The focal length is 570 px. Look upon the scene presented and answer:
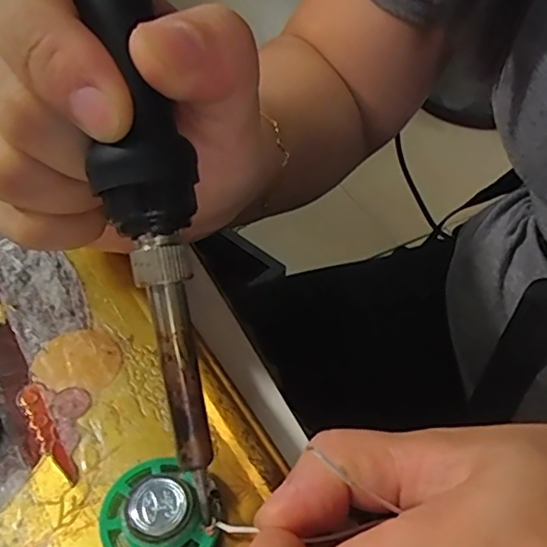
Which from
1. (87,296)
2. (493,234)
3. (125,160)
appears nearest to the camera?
(125,160)

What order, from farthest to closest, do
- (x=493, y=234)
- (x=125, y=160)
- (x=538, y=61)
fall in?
(x=493, y=234) > (x=538, y=61) > (x=125, y=160)

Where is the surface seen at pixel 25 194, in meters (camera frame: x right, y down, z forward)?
(-0.056, -0.018, 0.133)

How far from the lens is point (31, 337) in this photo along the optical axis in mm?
173

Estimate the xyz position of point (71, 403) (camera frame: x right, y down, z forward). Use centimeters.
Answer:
(-5.5, 3.6, 15.8)

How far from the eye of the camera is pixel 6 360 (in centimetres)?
16.7

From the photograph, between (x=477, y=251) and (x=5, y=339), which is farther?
(x=477, y=251)

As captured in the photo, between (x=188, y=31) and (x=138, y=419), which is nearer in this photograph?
(x=188, y=31)

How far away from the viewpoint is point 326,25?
323mm

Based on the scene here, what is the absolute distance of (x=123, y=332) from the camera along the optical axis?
0.578ft

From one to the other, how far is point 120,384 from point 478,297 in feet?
0.813

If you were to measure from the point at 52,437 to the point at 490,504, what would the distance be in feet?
0.361

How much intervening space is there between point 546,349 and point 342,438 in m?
0.198

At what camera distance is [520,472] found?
0.100 meters

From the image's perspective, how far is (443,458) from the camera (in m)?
0.125

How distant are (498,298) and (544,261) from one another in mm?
32

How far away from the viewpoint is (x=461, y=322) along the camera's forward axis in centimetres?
35.9

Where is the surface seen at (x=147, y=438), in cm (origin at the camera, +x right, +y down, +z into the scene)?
(-3.3, 4.4, 15.2)

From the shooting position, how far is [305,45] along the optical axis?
333 millimetres

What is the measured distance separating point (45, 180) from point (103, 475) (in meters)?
0.073

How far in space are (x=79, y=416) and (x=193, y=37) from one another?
3.95 inches

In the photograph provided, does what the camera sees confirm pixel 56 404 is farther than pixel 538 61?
No

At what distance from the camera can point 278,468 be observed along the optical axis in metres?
0.151
